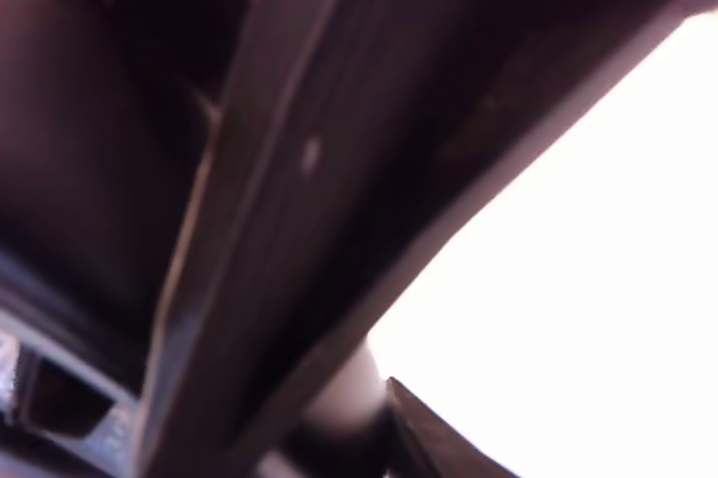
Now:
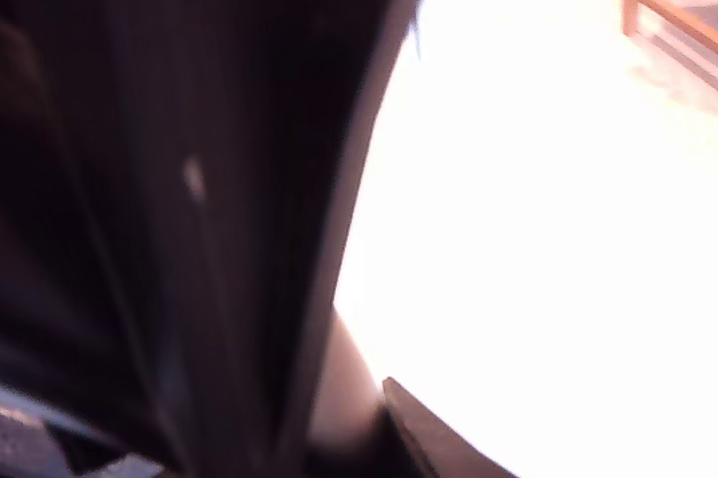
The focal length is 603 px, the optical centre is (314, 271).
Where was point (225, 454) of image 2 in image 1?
on the gripper
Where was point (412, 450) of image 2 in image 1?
on the gripper
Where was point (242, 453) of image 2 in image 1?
on the gripper
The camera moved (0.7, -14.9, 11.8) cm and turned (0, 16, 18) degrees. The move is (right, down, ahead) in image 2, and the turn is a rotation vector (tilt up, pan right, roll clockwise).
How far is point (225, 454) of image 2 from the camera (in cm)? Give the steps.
Same point in image 1: it moves with the camera, so can't triangulate
Depth by eye ≈ 8.5 cm
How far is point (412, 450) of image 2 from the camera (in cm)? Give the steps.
Same point in image 1: it moves with the camera, so can't triangulate
Depth by eye ≈ 9.9 cm
